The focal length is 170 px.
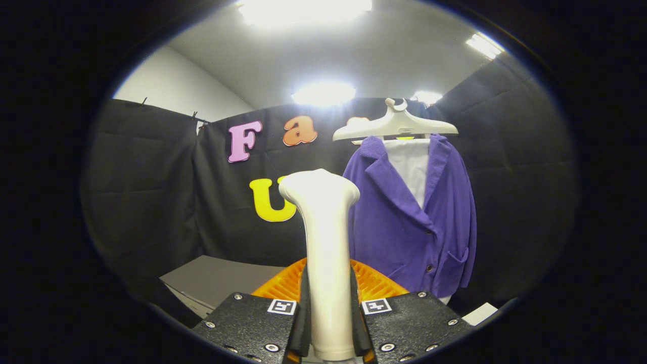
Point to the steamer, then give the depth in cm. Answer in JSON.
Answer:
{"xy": [326, 243], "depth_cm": 11.6}

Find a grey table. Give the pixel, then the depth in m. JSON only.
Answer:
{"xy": [217, 278], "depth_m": 0.367}

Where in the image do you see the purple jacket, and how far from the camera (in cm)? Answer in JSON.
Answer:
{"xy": [414, 217], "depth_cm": 33.9}

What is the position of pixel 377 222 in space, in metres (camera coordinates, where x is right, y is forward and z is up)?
(0.120, 0.381, -0.093)

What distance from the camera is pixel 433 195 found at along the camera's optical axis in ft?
1.184

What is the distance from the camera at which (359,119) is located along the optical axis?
100.0 cm

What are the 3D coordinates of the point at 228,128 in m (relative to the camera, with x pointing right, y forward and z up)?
(-0.704, 0.946, 0.491)

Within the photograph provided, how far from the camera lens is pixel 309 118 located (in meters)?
0.998

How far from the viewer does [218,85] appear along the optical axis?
126.6 cm

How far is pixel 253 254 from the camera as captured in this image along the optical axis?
90.8cm

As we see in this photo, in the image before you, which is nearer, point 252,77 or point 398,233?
point 398,233

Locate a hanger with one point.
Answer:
[395,124]

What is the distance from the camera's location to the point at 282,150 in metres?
0.984

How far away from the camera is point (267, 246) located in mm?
923

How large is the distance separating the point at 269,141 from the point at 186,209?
2.499 ft

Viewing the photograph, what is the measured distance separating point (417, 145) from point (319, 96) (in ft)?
7.567

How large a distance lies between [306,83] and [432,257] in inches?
99.38

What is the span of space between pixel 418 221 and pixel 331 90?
253.4cm

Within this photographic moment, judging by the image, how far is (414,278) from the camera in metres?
0.340

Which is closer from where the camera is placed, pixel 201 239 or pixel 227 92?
pixel 201 239

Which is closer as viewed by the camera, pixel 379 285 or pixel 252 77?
pixel 379 285
